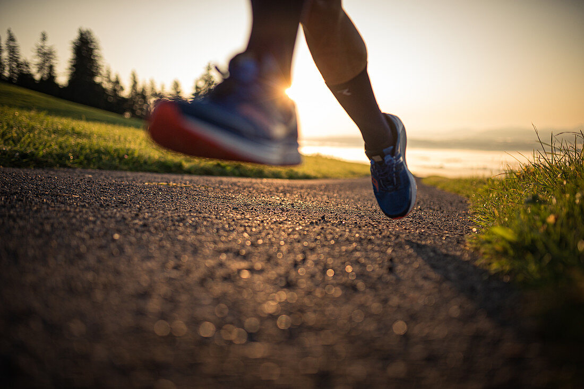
Input: Estimate the physical length of the running shoe located at (233, 118) from the picture. [centimeters]
Output: 26.1 cm.
